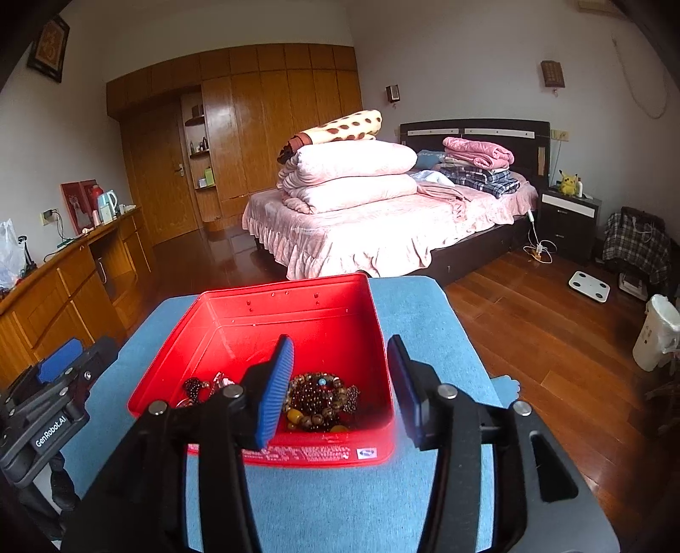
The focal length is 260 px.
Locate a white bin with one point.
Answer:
(657, 332)

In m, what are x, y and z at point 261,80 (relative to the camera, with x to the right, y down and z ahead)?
(-1.038, -2.587, 2.571)

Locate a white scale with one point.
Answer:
(589, 286)

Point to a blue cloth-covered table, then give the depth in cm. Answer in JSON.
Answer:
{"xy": [425, 323], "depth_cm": 34.1}

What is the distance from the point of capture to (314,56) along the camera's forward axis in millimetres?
2698

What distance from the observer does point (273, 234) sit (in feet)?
4.835

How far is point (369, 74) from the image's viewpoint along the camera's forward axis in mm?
2917

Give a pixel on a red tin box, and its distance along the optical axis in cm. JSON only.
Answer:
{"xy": [272, 315], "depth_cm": 37.2}

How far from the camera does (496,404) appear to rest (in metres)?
0.210

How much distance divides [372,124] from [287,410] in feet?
4.233

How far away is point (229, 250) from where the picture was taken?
8.035 ft

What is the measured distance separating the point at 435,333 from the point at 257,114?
3492 millimetres

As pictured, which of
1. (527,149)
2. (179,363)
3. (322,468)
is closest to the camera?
(322,468)

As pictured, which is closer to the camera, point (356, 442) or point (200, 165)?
point (356, 442)

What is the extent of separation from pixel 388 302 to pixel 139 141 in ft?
13.355

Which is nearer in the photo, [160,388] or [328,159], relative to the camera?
[160,388]

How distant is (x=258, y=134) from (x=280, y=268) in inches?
83.54

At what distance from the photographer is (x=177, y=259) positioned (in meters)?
2.460

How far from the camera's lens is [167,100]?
2.284 m

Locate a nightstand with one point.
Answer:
(570, 221)

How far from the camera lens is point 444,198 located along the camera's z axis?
4.084ft

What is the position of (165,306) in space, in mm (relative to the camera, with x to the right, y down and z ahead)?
(-371, 59, 461)
